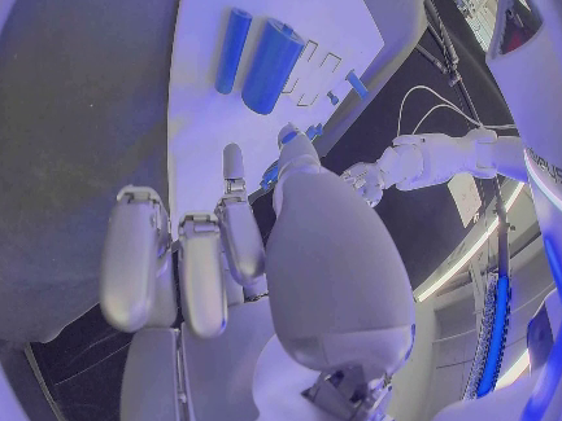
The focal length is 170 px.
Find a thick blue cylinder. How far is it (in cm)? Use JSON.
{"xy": [239, 21], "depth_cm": 8.3}
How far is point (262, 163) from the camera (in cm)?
32.9
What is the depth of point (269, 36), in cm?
10.2
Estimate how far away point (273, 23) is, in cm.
10.2
